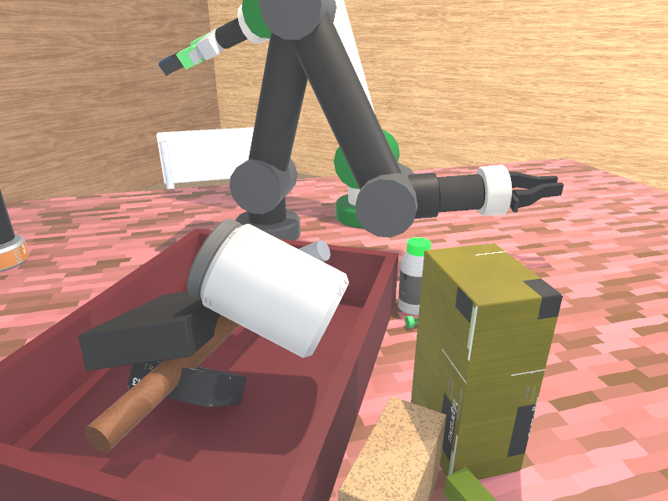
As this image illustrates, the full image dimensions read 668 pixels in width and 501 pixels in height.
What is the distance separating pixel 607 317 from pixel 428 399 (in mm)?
337

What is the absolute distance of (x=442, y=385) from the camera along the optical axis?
0.375 m

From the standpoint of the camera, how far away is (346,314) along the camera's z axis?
604mm

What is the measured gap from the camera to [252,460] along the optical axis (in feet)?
1.307

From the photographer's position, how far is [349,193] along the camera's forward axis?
0.894m

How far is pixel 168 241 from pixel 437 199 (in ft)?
1.554

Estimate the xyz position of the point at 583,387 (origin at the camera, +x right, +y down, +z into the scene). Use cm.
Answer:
(26.1, 14.3, 48.4)

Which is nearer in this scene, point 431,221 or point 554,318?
point 554,318

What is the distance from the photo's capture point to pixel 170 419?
17.35 inches

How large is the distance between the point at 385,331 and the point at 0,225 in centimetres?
60.6

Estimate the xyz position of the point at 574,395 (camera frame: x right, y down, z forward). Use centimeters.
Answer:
(24.6, 14.8, 47.3)

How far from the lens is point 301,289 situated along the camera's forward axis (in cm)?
40.0

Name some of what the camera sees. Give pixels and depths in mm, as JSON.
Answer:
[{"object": "bottle", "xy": [412, 275], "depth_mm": 586}, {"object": "box", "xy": [198, 385], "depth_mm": 402}]

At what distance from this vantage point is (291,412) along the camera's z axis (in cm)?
44.9

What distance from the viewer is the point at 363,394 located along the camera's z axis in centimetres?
46.9

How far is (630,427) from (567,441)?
0.224 ft

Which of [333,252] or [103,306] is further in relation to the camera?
[333,252]

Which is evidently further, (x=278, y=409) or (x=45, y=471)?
(x=278, y=409)
